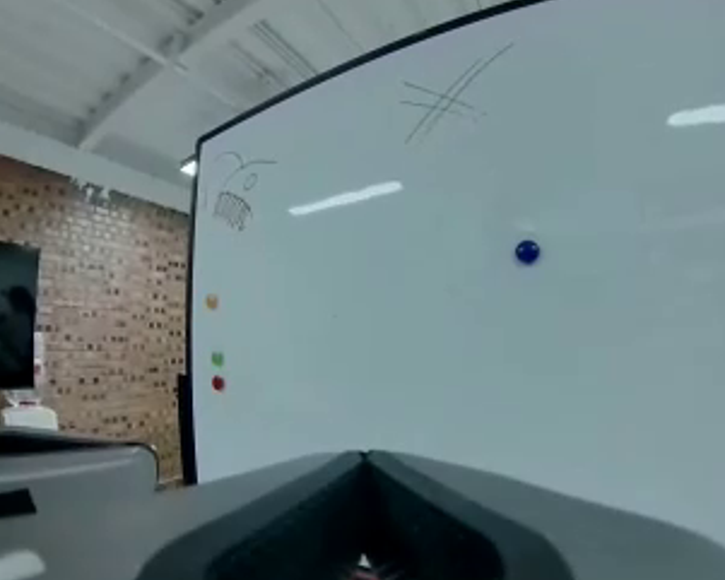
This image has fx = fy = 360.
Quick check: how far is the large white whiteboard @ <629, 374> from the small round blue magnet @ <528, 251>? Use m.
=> Roughly 0.194 m.
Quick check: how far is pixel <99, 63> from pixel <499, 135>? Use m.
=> Roughly 2.600 m.
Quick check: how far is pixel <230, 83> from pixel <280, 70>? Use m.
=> Roughly 0.365 m.
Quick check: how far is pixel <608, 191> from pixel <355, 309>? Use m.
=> Roughly 0.390 m.
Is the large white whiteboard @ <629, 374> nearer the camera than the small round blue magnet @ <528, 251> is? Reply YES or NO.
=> YES
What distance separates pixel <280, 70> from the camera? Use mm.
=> Maybe 2138 mm.
